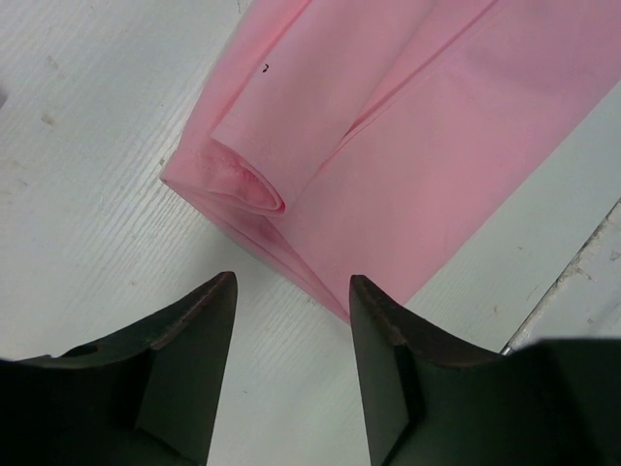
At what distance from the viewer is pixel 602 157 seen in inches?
10.43

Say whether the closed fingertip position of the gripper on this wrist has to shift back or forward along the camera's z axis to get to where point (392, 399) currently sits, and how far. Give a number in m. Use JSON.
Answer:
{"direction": "back", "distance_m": 0.067}

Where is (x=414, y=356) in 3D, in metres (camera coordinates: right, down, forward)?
(0.020, 0.021, 0.069)

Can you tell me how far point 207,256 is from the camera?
0.232 m

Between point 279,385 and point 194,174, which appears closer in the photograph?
point 194,174

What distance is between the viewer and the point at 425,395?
2.37 inches

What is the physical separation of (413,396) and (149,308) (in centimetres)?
20.2

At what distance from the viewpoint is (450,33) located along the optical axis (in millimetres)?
231

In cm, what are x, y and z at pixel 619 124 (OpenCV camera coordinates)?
(21.9, -8.0, 26.3)

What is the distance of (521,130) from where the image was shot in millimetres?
249

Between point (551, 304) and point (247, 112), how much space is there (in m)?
0.257

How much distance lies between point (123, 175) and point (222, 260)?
0.075m

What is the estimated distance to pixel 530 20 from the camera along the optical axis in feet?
0.778

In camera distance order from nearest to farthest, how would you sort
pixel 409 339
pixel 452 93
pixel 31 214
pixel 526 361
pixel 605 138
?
pixel 526 361 → pixel 409 339 → pixel 31 214 → pixel 452 93 → pixel 605 138

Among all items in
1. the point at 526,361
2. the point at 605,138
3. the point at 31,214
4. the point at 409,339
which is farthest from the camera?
the point at 605,138

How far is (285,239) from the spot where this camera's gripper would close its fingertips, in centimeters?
9.0

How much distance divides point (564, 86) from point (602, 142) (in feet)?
0.168

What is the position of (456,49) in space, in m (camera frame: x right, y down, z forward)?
(0.093, -0.117, 0.233)

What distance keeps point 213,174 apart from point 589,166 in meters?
0.258

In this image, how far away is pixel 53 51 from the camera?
200mm

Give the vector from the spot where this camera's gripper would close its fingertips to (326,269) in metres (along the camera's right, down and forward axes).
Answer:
(0.019, 0.003, 0.096)

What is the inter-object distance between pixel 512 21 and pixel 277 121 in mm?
166

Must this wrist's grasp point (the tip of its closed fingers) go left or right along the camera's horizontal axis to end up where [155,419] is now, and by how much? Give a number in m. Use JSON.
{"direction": "left", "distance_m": 0.025}

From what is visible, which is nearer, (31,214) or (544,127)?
(31,214)

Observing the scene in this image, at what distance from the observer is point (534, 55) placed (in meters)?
0.241

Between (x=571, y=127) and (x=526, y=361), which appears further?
(x=571, y=127)

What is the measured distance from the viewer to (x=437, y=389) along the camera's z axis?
55 mm
